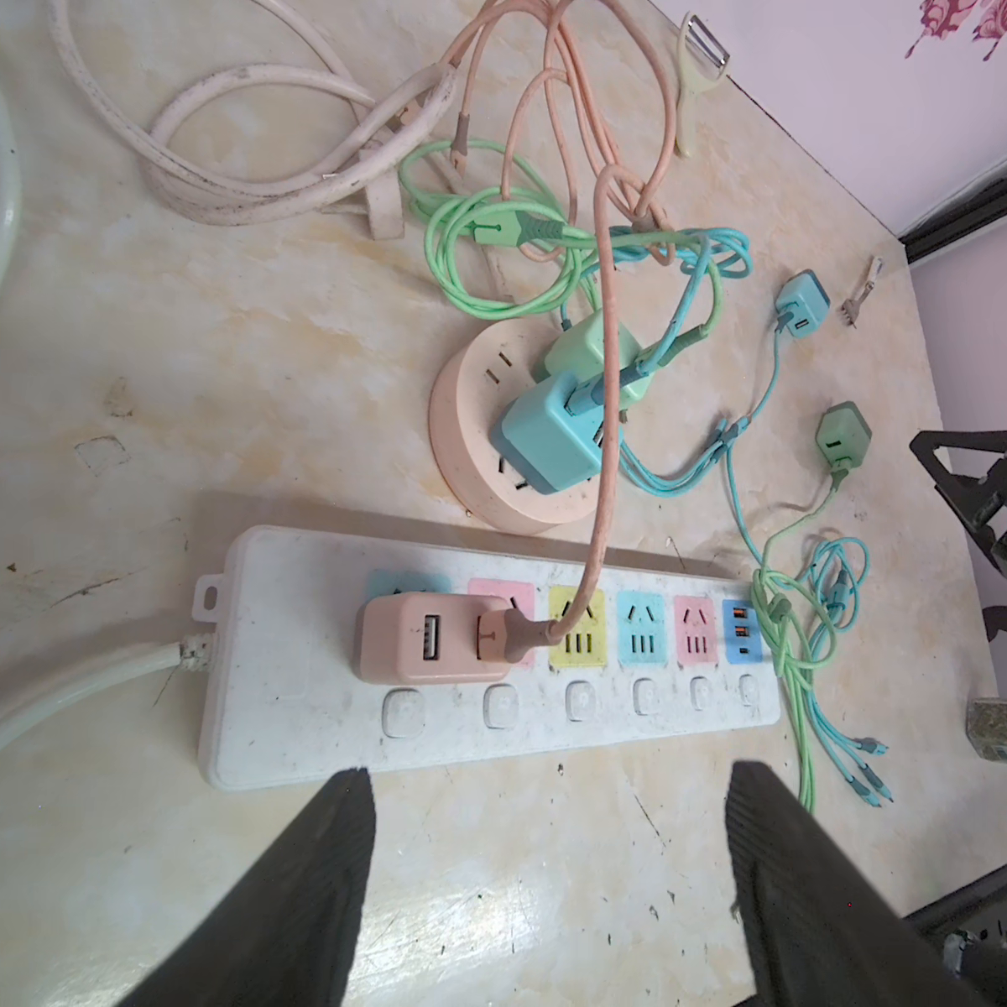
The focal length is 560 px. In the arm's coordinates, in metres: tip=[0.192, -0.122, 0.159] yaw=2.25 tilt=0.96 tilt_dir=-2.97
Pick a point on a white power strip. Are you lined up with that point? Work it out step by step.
White power strip: pixel (289, 680)
Where the gripper would land if lowered vertically: (310, 741)
Offset right in the image ≈ -0.016 m
Offset up in the image ≈ 0.020 m
Image right, in the arm's axes = (cos(yaw), sin(yaw)) = (cos(2.25), sin(2.25)) = (-0.628, 0.778)
Image up, in the arm's axes = (-sin(yaw), cos(yaw)) = (-0.778, -0.628)
Move = offset right · image right + offset up · image up = -0.016 · (-0.628, 0.778) + 0.020 · (-0.778, -0.628) = (-0.006, -0.025) m
Goal = tip + move = (0.192, -0.122) + (-0.006, -0.025) = (0.186, -0.147) m
Distance to move = √((-0.006)² + (-0.025)²) = 0.026 m
Lined up (within 0.02 m)? 0.026 ≥ 0.02, so no
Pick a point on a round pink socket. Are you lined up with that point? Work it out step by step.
Round pink socket: pixel (474, 437)
Where the gripper would land if lowered vertically: (310, 741)
Offset right in the image ≈ 0.049 m
Offset up in the image ≈ 0.118 m
Image right, in the arm's axes = (cos(yaw), sin(yaw)) = (cos(2.25), sin(2.25)) = (-0.628, 0.778)
Image up, in the arm's axes = (-sin(yaw), cos(yaw)) = (-0.778, -0.628)
Move = offset right · image right + offset up · image up = 0.049 · (-0.628, 0.778) + 0.118 · (-0.778, -0.628) = (-0.123, -0.036) m
Goal = tip + move = (0.192, -0.122) + (-0.123, -0.036) = (0.069, -0.158) m
Distance to move = √((-0.123)² + (-0.036)²) = 0.128 m
Lined up (within 0.02 m)? 0.128 ≥ 0.02, so no
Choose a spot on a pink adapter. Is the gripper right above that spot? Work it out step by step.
Pink adapter: pixel (430, 641)
Where the gripper would land if lowered vertically: (310, 741)
Offset right in the image ≈ 0.014 m
Offset up in the image ≈ 0.030 m
Image right, in the arm's axes = (cos(yaw), sin(yaw)) = (cos(2.25), sin(2.25)) = (-0.628, 0.778)
Image up, in the arm's axes = (-sin(yaw), cos(yaw)) = (-0.778, -0.628)
Move = offset right · image right + offset up · image up = 0.014 · (-0.628, 0.778) + 0.030 · (-0.778, -0.628) = (-0.032, -0.008) m
Goal = tip + move = (0.192, -0.122) + (-0.032, -0.008) = (0.160, -0.130) m
Distance to move = √((-0.032)² + (-0.008)²) = 0.033 m
Lined up (within 0.02 m)? 0.033 ≥ 0.02, so no
